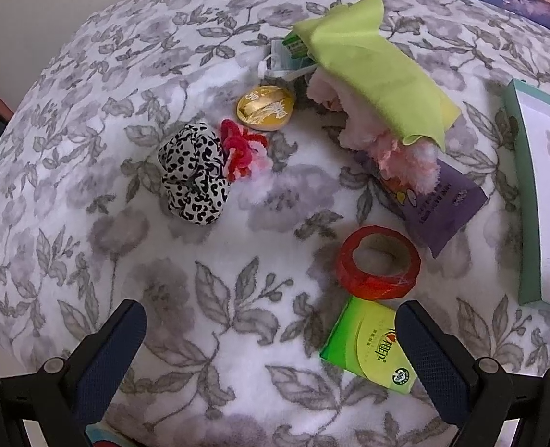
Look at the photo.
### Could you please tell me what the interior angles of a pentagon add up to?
The interior angles of a pentagon add up to 540 degrees.

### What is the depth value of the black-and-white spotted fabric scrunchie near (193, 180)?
8.4 inches

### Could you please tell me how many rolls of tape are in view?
There is one roll of tape in view.

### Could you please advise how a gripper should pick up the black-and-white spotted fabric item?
Please close the gripper gently around a bunched part of the fabric and lift it slowly, since it is soft and can deform.

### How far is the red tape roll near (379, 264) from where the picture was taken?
7.9 inches

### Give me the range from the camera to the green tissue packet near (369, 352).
6.3 inches

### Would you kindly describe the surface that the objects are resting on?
They are resting on a pale cloth printed with grey leaves and flowers.

